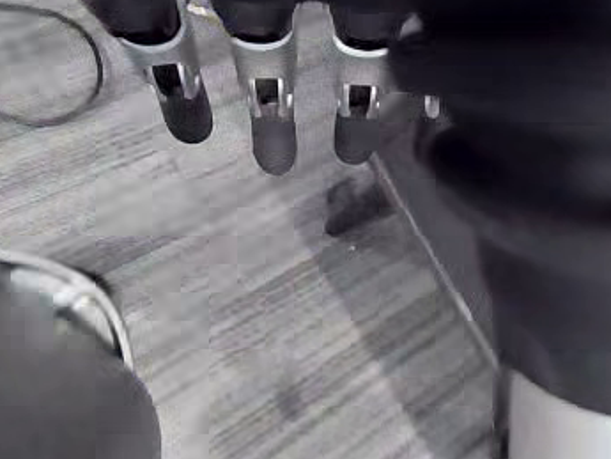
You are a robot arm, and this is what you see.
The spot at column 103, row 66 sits 65.6 centimetres from the camera.
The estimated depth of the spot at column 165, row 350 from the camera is 61.5 centimetres.
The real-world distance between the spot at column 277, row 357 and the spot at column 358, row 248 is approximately 17.3 centimetres.
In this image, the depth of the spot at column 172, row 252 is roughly 63.8 centimetres.
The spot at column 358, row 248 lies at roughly 69.9 centimetres from the camera.
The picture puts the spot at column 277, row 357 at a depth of 64.6 centimetres.
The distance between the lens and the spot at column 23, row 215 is 60.5 centimetres.
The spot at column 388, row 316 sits 69.2 centimetres from the camera.
